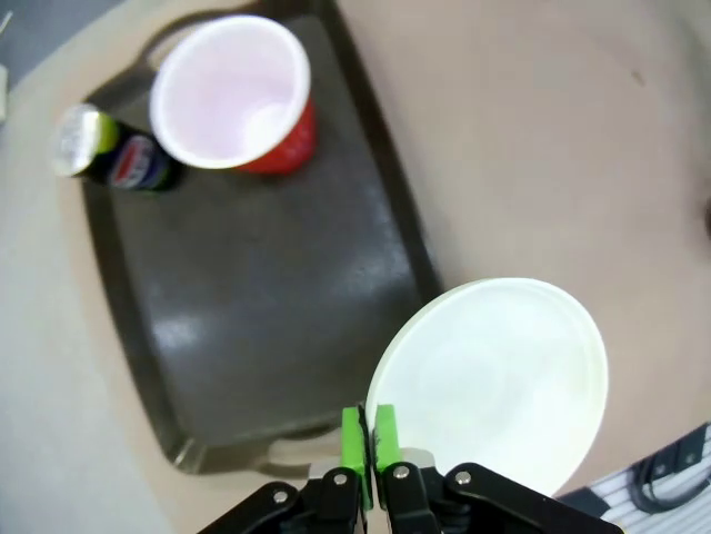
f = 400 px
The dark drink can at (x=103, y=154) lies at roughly 218 mm from the camera.
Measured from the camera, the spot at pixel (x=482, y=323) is 152 mm away.
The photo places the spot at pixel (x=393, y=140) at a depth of 305 mm.
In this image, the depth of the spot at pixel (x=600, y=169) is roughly 304 mm.
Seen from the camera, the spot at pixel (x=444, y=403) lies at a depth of 157 mm.
